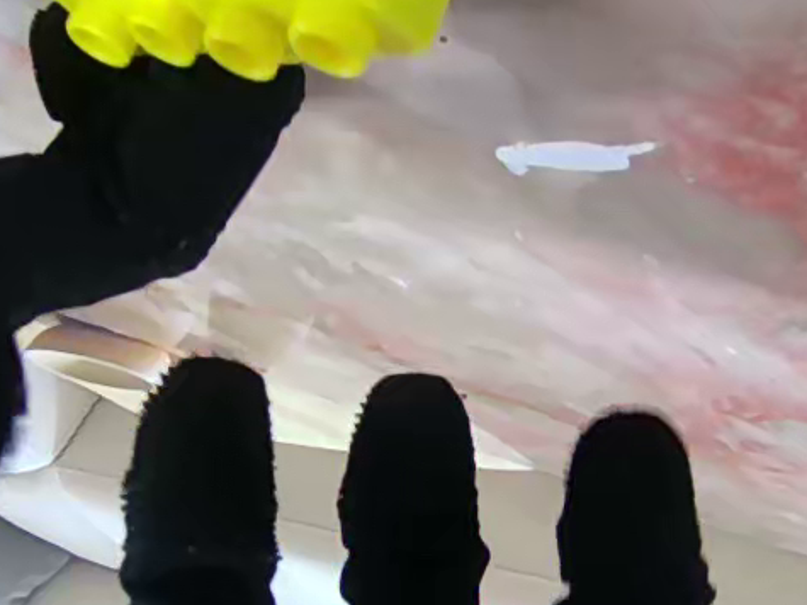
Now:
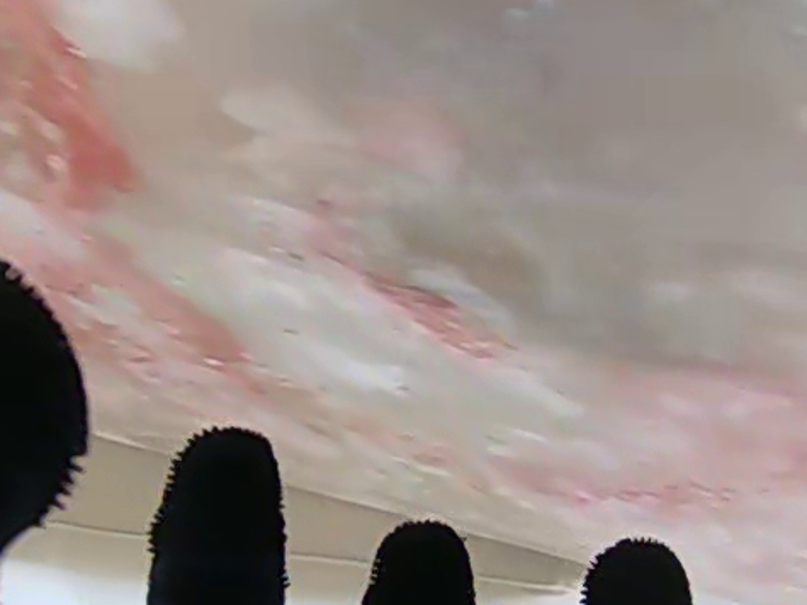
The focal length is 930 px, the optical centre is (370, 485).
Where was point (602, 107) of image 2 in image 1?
out of view
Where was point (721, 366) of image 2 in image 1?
out of view
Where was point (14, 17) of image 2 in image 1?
out of view
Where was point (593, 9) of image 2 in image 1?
out of view
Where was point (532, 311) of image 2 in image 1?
out of view
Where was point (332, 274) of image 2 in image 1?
out of view
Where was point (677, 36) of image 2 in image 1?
out of view
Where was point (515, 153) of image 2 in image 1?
out of view
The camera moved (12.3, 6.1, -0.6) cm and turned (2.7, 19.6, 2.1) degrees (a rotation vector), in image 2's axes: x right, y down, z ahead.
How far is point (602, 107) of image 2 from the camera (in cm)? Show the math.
Match in image 1: out of view, so can't triangulate
Estimated depth: about 16.4 cm
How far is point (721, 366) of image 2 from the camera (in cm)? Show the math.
Match in image 1: out of view, so can't triangulate
Estimated depth: about 23.5 cm
